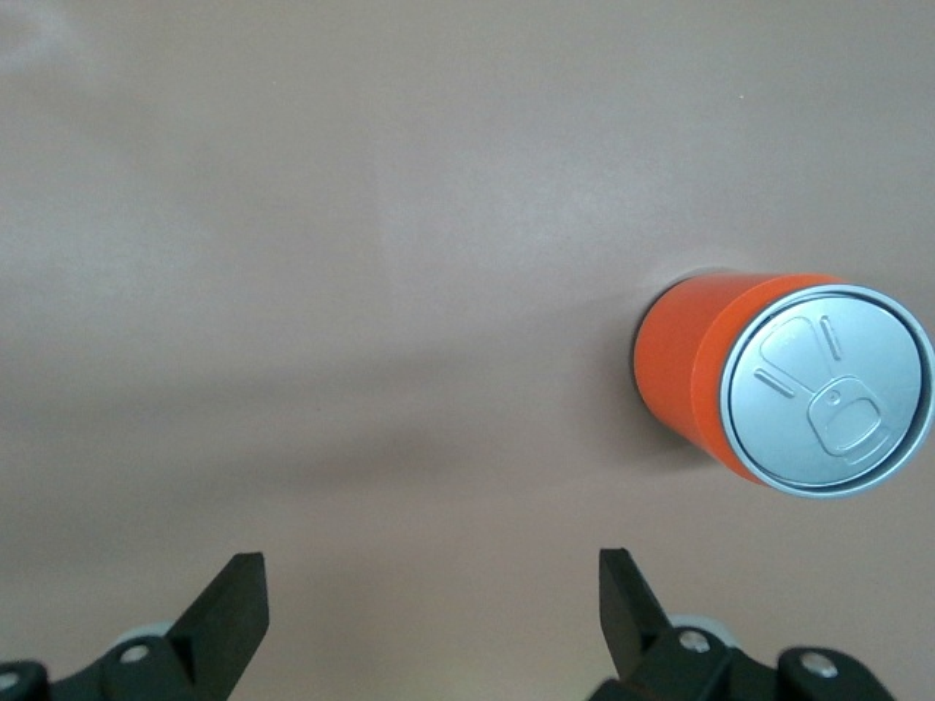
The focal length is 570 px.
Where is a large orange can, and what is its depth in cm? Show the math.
Position in the image: (794, 376)
Endpoints: (780, 490), (786, 275)
Span in the image = sqrt((786 - 780)^2 + (490 - 275)^2) = 215 px
Real span ≈ 16.6 cm
Depth = focal length * real span / span in the image = 570 * 16.6 / 215 = 44.0 cm
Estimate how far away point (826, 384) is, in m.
0.42
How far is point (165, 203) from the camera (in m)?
0.60
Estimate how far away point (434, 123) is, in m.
0.58
